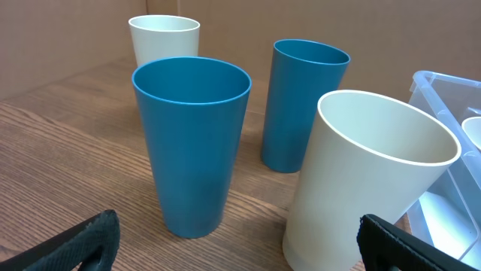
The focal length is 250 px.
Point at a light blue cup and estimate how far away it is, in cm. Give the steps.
Pixel: (192, 89)
Opposite edges: (186, 56), (221, 216)
Size in the image = sqrt((221 - 186)^2 + (216 - 56)^2) = 164 px
Physical size ≈ 16.5 cm
Distance from the camera = focal length * physical size / size in the image = 250 * 16.5 / 164 = 25.2 cm
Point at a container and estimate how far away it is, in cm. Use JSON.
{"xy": [445, 213], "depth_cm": 32.1}
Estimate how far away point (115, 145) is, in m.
0.365
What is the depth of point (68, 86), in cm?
49.8
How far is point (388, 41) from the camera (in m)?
0.481
